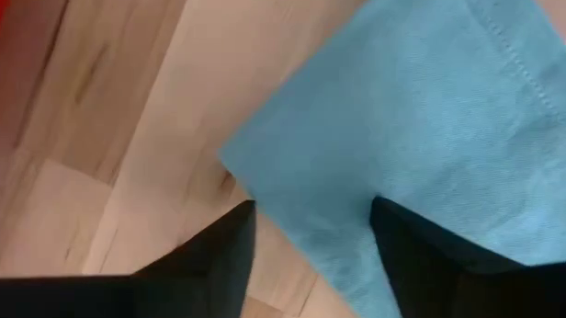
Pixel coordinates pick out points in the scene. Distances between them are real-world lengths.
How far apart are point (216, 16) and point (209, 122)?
32 mm

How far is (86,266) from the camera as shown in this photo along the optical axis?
0.10 metres

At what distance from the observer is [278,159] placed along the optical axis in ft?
0.32

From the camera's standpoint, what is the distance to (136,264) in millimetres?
99

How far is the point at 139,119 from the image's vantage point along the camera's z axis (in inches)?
3.73

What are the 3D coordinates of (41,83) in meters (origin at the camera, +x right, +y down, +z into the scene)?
(-0.078, -0.024, 0.096)

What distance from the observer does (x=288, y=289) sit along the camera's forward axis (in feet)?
0.32

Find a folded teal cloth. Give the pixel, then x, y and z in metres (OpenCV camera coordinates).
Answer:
[427,113], at (0.045, -0.014, 0.092)

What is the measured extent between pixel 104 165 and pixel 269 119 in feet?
0.18

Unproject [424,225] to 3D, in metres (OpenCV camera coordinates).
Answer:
(0.038, 0.018, 0.079)

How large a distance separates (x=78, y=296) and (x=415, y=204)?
9.3 cm

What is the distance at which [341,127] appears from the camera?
0.09 meters

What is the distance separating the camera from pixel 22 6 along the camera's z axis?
0.09 meters

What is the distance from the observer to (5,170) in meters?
0.10

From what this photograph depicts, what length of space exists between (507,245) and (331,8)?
9.4 cm
